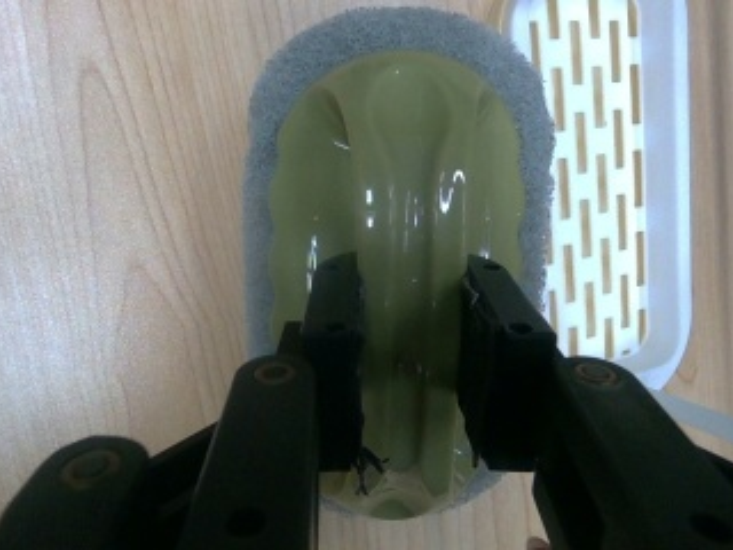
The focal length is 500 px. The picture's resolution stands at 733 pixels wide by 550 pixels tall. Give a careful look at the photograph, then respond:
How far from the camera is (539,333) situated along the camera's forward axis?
7.6 cm

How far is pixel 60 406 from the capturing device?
148mm

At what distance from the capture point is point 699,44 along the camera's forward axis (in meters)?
0.215

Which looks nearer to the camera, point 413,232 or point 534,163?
point 413,232

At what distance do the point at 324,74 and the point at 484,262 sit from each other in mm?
52

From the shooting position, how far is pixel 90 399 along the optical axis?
151 mm

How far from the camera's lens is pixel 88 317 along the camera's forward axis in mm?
148

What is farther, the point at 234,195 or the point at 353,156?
the point at 234,195

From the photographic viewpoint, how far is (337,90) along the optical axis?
9.4 centimetres

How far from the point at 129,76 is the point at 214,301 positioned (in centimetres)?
7.2

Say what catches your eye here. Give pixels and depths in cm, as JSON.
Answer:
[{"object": "green scrubber", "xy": [399, 207], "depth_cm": 9.1}, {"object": "slotted tray", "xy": [605, 173], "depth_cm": 19.0}]

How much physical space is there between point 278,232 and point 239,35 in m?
0.085

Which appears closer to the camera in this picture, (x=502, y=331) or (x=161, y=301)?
(x=502, y=331)

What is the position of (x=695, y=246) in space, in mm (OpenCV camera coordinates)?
(148, -13, 226)

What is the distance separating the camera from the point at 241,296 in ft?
0.534

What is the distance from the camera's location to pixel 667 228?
0.194 meters

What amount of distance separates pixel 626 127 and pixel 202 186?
15.7cm

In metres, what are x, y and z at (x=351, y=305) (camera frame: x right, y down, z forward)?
(-0.002, 0.005, 0.083)
